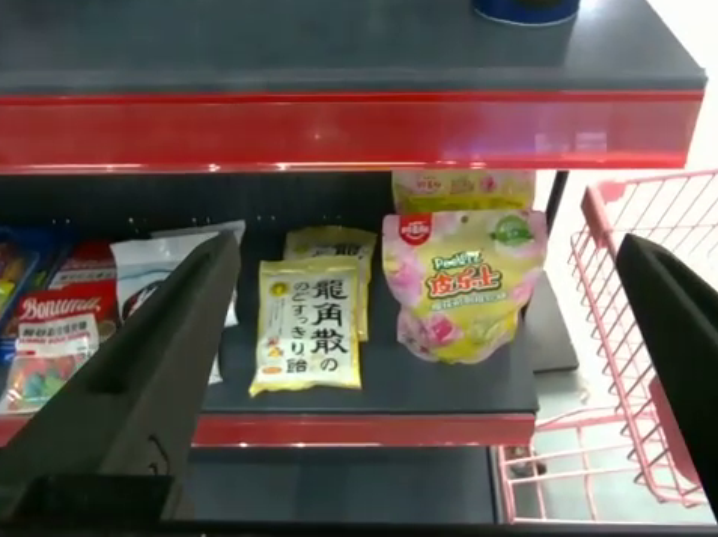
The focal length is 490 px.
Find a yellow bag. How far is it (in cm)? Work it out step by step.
Position in the image: (307, 351)
Edge pixels: (258, 326), (356, 325)
Size in pixels = sqrt((356 - 258)**2 + (326 - 325)**2) = 98 px
Actual size ~ 12.6 cm
Distance from the camera = focal length * actual size / size in pixels = 490 * 12.6 / 98 = 63.0 cm
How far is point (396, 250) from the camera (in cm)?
52.2
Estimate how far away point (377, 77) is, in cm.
27.5
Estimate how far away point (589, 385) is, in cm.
111.0
